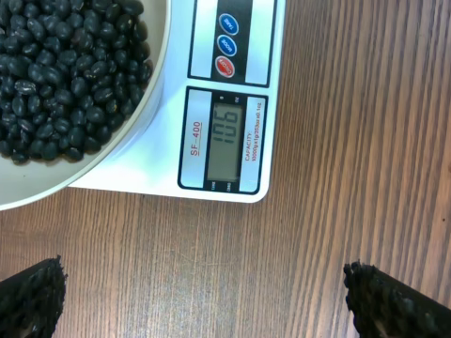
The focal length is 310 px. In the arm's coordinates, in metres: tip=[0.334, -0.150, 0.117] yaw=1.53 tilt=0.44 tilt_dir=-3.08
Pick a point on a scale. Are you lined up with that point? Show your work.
Scale: at (198, 156)
Spot straight below the gripper: (221, 214)
Offset right in the picture ~ -0.016 m
Offset up in the picture ~ 0.041 m
Picture right, in the arm's axes = (cos(yaw), sin(yaw)) = (cos(1.53), sin(1.53)) = (0.041, 0.999)
Picture up, in the arm's axes = (-sin(yaw), cos(yaw)) = (-0.999, 0.041)
Move = offset right * picture right + offset up * picture up = -0.016 * (0.041, 0.999) + 0.041 * (-0.999, 0.041) = (-0.042, -0.014) m
New position = tip + move = (0.334, -0.150) + (-0.042, -0.014) = (0.292, -0.164) m
Length of the move = sqrt((-0.042)**2 + (-0.014)**2) = 0.044 m
Lined up (within 0.02 m)? 0.044 >= 0.02, so no
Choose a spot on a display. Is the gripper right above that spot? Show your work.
Display: at (224, 156)
Spot straight below the gripper: (221, 214)
Offset right in the picture ~ 0.001 m
Offset up in the picture ~ 0.041 m
Picture right, in the arm's axes = (cos(yaw), sin(yaw)) = (cos(1.53), sin(1.53)) = (0.041, 0.999)
Picture up, in the arm's axes = (-sin(yaw), cos(yaw)) = (-0.999, 0.041)
Move = offset right * picture right + offset up * picture up = 0.001 * (0.041, 0.999) + 0.041 * (-0.999, 0.041) = (-0.041, 0.003) m
New position = tip + move = (0.334, -0.150) + (-0.041, 0.003) = (0.293, -0.147) m
Length of the move = sqrt((-0.041)**2 + 0.003**2) = 0.041 m
Lined up (within 0.02 m)? 0.041 >= 0.02, so no
